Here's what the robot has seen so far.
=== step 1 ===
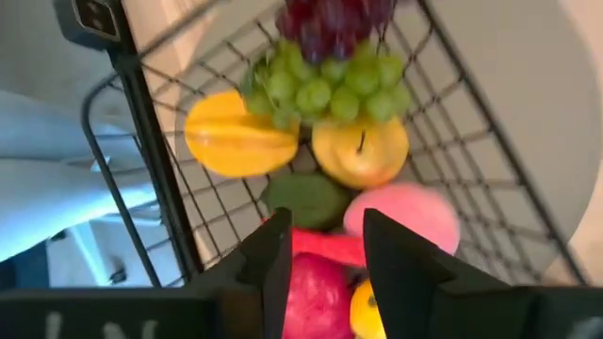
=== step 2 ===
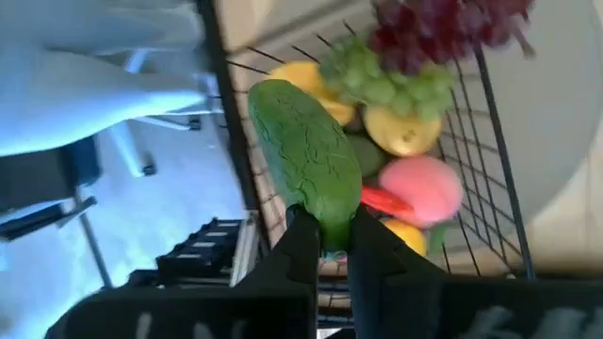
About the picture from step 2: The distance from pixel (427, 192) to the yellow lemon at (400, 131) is 6.0 cm.
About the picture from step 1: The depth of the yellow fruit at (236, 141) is 23.3 cm.
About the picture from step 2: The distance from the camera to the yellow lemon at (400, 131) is 26.7 cm.
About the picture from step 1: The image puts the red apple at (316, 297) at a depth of 20.7 cm.
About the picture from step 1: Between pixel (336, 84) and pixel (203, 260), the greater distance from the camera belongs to pixel (203, 260).
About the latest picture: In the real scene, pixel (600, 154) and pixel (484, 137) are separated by 9.8 cm, point to point.
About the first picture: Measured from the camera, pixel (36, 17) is 141.4 cm away.
